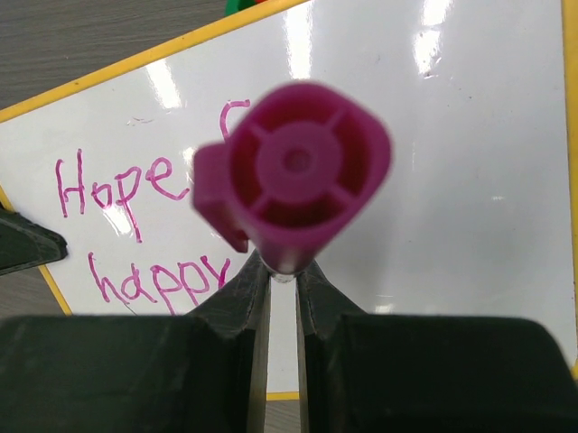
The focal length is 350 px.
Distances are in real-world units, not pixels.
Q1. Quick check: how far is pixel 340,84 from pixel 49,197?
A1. Approximately 17.7 centimetres.

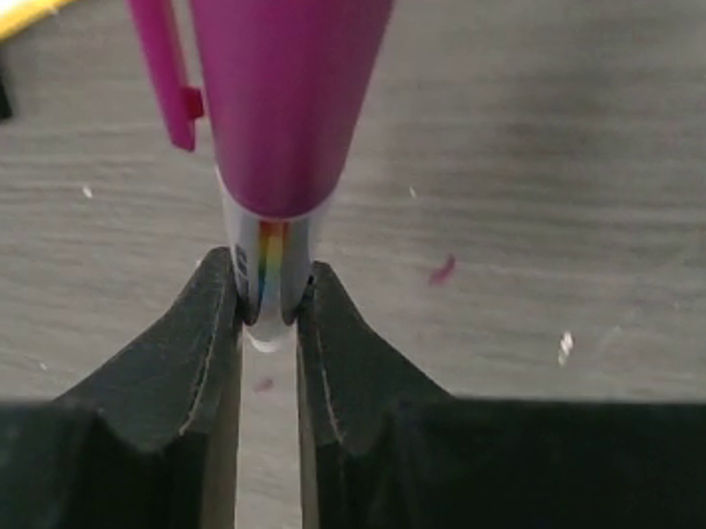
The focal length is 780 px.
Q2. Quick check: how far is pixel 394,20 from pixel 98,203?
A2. Approximately 12.2 centimetres.

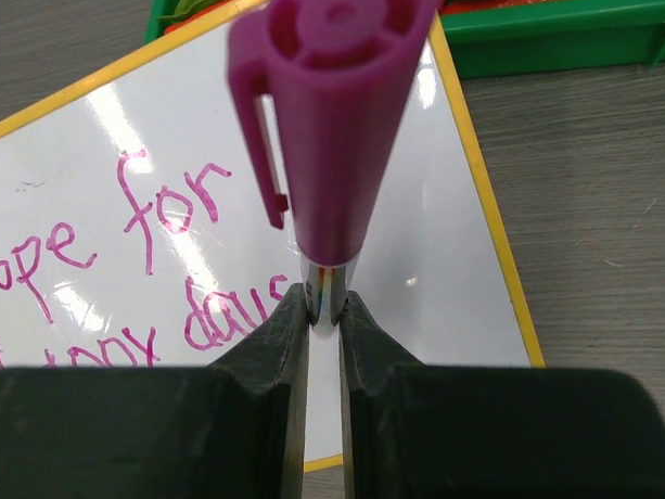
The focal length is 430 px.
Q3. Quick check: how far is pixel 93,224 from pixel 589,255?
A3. Approximately 25.2 centimetres.

